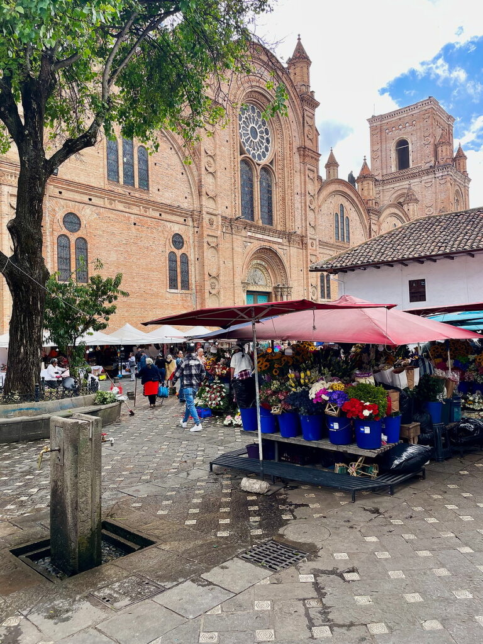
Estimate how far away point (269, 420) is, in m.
7.039
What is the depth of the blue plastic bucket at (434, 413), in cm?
754.7
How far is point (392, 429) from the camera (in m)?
6.359
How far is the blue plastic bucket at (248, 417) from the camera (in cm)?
730.5
